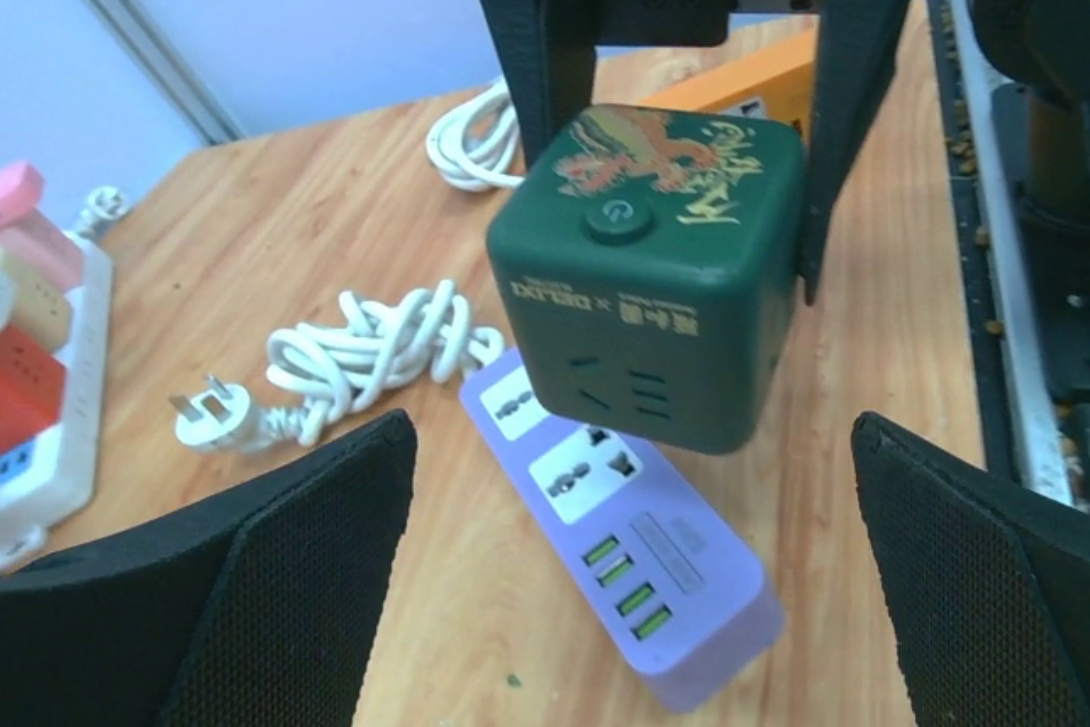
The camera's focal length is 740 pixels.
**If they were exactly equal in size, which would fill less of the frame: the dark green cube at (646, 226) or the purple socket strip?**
the purple socket strip

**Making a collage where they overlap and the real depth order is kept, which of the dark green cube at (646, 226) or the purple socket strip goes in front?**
the dark green cube

